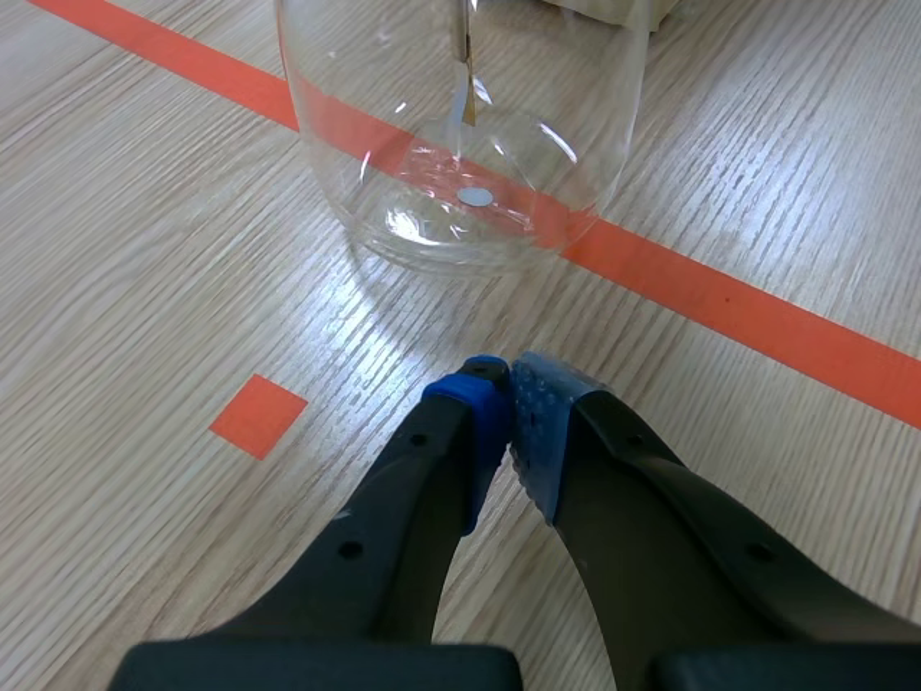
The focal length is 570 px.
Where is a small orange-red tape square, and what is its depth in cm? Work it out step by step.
Position in the image: (264, 409)
Opposite edges: (236, 444), (280, 387)
Size in the image = √((280 - 236)² + (444 - 387)²) = 72 px
Real size ≈ 1.9 cm
Distance from the camera = focal length × real size / size in the image = 570 × 1.9 / 72 = 15.0 cm
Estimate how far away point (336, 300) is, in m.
0.174
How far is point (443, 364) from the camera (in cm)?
16.0
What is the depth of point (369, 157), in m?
0.202
